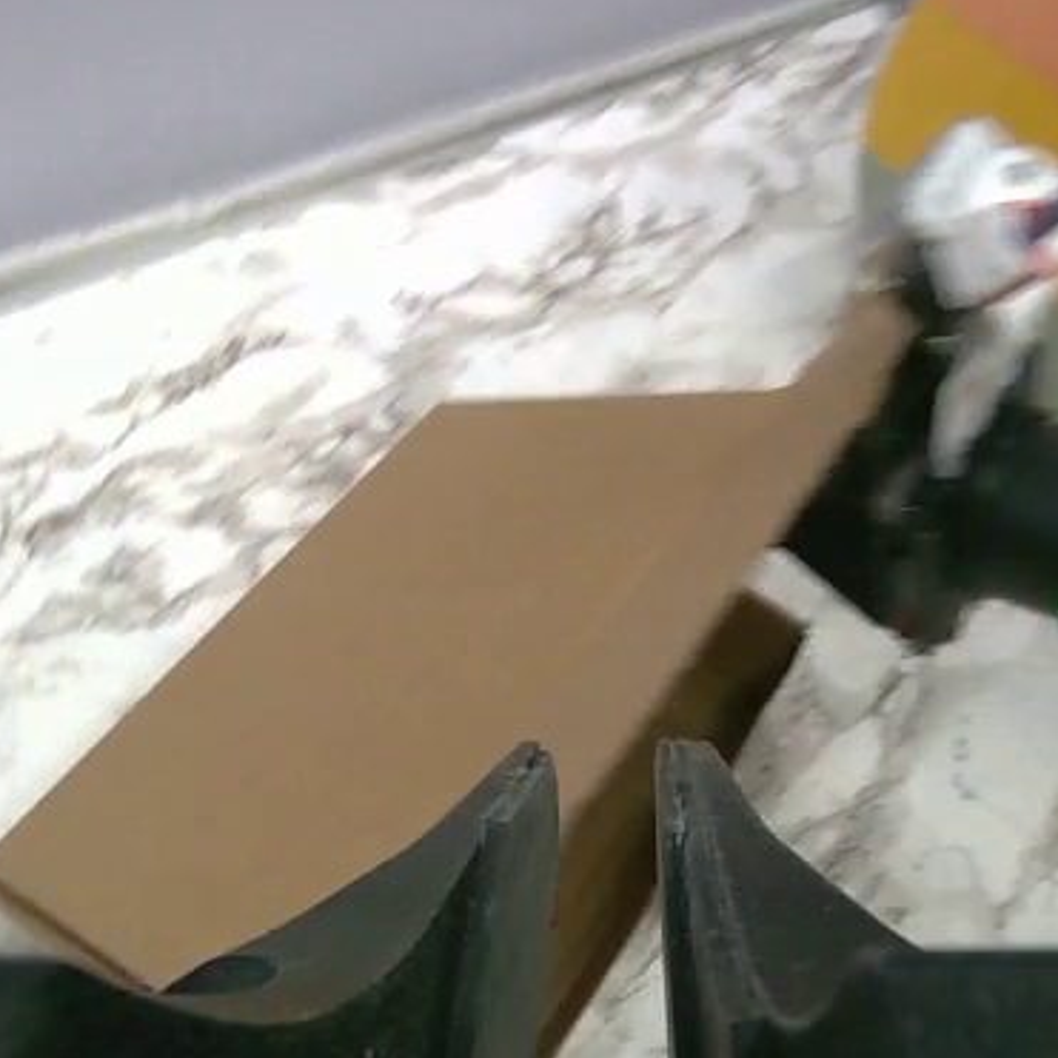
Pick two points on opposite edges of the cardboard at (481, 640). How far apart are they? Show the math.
True size ≈ 17.0 cm
Edges: (342, 502), (635, 794)
Size in pixels = √((635 - 342)² + (794 - 502)²) = 414 px
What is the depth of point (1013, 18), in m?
0.482
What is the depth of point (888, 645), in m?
0.545
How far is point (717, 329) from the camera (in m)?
0.620
